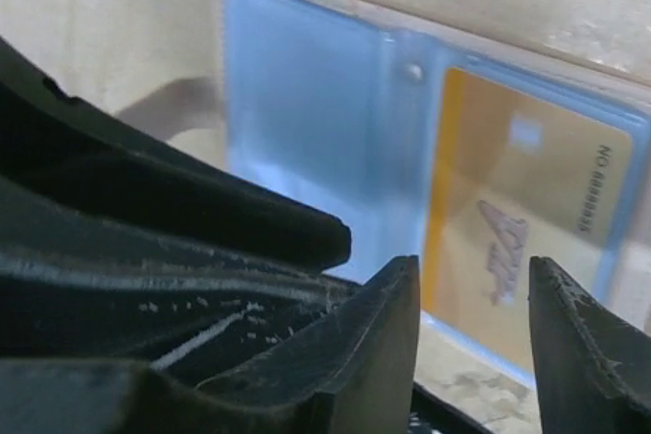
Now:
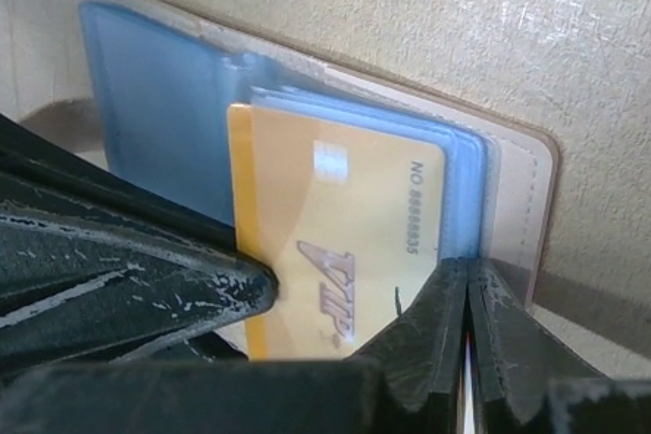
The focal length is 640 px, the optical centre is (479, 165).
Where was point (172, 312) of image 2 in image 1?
moved
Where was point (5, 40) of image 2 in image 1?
out of view
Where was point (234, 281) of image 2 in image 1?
moved
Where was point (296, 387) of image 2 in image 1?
on the gripper
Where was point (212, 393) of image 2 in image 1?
on the gripper
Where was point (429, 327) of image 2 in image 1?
on the gripper
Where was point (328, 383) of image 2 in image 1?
on the gripper
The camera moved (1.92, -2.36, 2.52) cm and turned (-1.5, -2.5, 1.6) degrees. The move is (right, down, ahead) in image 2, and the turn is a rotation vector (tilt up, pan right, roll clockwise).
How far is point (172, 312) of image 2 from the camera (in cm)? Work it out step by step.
In image 1: it moved, so can't triangulate
Estimated depth ≈ 15.9 cm
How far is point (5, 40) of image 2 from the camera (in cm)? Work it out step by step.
In image 1: out of view, so can't triangulate
Estimated depth ≈ 23.5 cm
